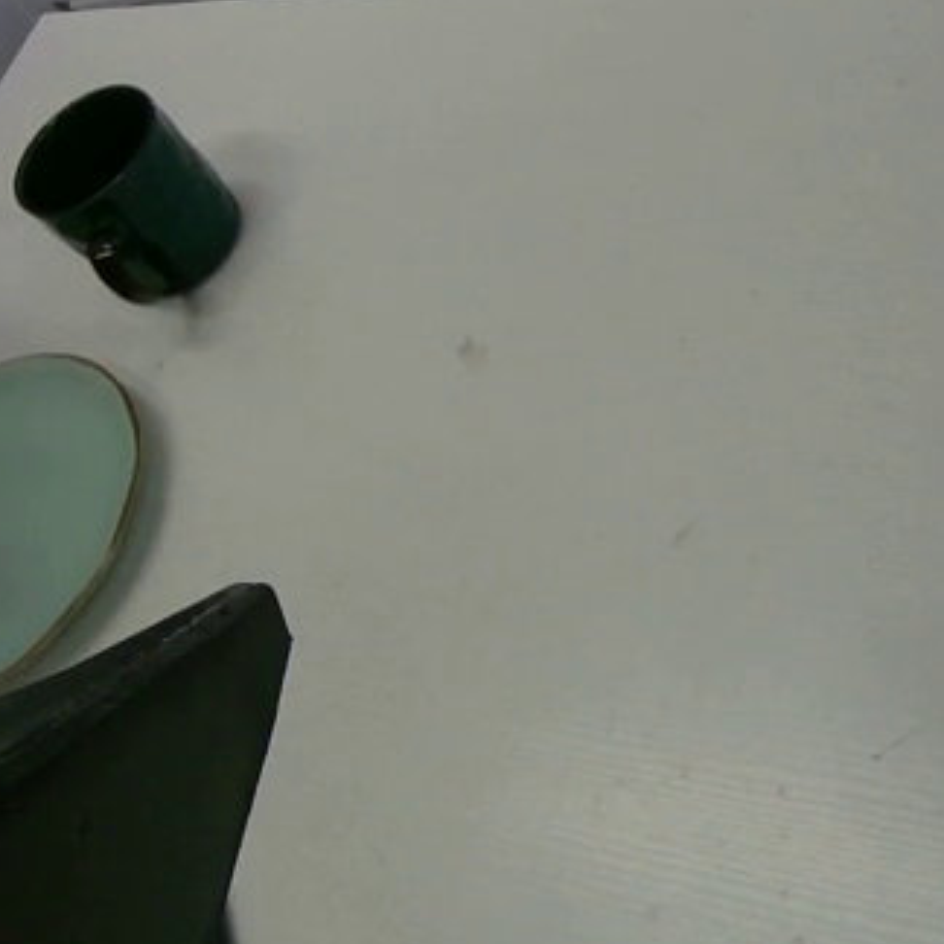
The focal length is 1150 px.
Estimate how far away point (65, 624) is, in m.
0.550
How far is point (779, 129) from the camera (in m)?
0.551
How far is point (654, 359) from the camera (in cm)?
50.9
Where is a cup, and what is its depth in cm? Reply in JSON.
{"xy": [167, 190], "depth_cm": 59.8}
